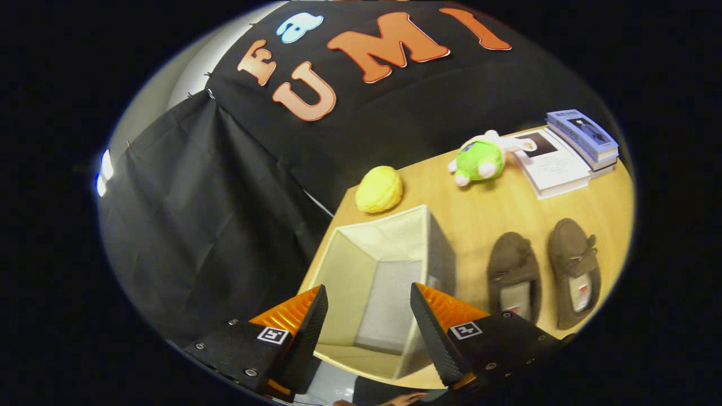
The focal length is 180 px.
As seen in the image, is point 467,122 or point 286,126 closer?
point 467,122

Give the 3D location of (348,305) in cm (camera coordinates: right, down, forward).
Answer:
(-3.6, 22.0, 32.4)

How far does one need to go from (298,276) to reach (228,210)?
0.554 m

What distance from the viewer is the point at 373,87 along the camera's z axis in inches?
21.65

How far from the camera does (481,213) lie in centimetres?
35.5

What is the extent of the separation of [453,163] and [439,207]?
0.531ft

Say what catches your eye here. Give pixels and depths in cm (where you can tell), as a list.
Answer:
- wooden bench [496, 208]: 33.6 cm
- white booklet [550, 163]

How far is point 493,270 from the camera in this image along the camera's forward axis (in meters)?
0.249

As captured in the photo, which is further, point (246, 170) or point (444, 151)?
point (246, 170)

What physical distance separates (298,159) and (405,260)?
0.866 meters

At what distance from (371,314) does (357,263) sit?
13.6 cm

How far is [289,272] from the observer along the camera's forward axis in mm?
896

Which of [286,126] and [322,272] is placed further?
[286,126]

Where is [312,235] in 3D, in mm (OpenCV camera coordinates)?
(-311, 165, 1018)

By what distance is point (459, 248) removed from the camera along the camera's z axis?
33.5 centimetres

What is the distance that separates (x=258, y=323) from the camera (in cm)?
7.3

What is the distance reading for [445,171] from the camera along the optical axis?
54.0cm

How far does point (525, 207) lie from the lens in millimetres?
283
